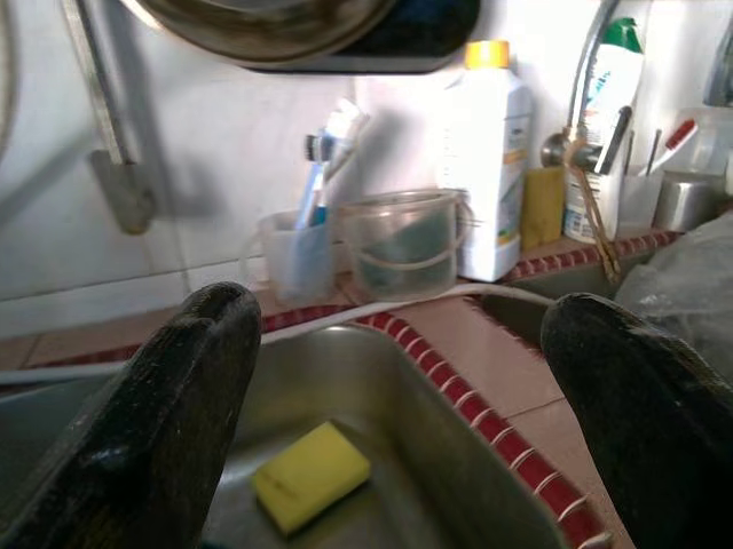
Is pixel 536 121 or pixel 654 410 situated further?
pixel 536 121

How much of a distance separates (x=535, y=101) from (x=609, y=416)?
54.0 cm

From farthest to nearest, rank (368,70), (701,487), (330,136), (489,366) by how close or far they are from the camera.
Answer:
(368,70) > (330,136) > (489,366) > (701,487)

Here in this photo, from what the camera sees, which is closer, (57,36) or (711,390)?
(711,390)

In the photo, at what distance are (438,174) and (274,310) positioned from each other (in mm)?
217

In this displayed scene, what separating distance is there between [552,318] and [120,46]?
41.6cm

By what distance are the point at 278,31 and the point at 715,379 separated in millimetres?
379

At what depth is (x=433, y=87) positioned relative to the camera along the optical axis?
1.608 ft

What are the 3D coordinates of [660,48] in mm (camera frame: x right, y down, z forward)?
(376, -291, 591)

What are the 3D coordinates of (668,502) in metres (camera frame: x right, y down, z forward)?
(0.042, 0.032, 0.064)

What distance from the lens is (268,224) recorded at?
1.462ft

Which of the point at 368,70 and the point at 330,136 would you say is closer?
the point at 330,136

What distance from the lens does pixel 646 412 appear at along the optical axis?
0.068 m

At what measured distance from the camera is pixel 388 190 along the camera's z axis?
51.2 centimetres

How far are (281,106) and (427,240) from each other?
0.190 meters

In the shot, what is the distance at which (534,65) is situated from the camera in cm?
52.5

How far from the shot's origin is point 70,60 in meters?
0.363

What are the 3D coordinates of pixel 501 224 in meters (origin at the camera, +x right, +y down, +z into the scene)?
(0.131, -0.048, 0.460)

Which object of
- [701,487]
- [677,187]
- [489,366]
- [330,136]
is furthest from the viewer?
[677,187]

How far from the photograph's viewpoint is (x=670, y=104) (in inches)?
24.73

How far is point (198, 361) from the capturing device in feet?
0.229

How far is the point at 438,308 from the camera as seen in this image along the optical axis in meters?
0.435

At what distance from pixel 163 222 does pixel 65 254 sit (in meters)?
0.087
